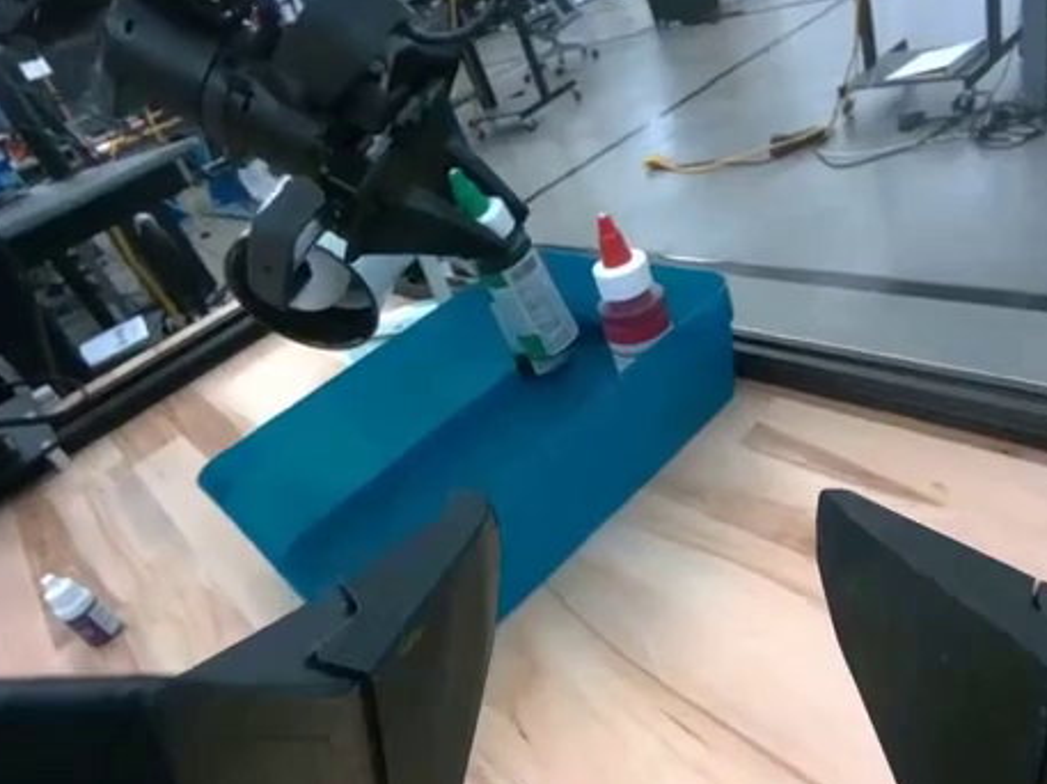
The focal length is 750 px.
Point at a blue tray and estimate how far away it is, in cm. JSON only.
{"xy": [427, 427], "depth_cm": 47.9}
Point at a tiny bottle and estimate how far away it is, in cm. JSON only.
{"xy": [90, 617], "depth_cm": 40.7}
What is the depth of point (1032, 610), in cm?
6.8
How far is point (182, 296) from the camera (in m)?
1.788
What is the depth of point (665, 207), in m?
3.089
